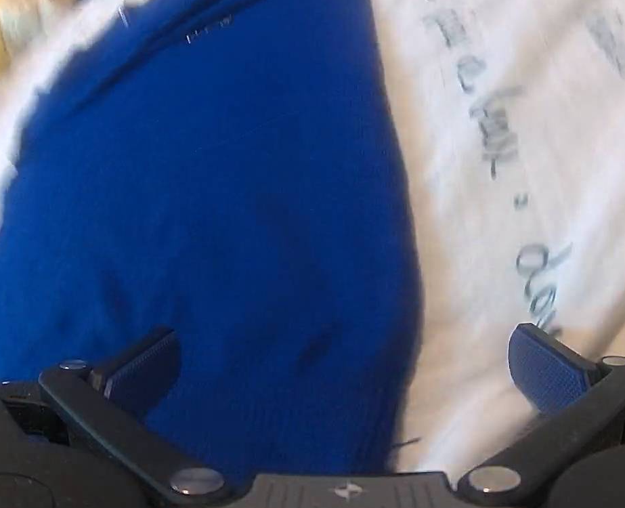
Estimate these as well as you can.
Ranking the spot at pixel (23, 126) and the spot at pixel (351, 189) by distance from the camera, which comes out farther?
The spot at pixel (23, 126)
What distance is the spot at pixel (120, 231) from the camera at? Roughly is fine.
Approx. 293 millimeters
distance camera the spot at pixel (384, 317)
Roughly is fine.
Approx. 171 millimeters
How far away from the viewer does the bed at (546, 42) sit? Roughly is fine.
Approx. 187 millimeters
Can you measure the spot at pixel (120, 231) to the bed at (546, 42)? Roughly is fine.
Approx. 253 millimeters
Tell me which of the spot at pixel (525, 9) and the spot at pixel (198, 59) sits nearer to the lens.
The spot at pixel (525, 9)
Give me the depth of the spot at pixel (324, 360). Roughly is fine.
Approx. 177 millimeters
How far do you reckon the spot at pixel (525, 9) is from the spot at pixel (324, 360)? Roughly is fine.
Approx. 182 millimeters
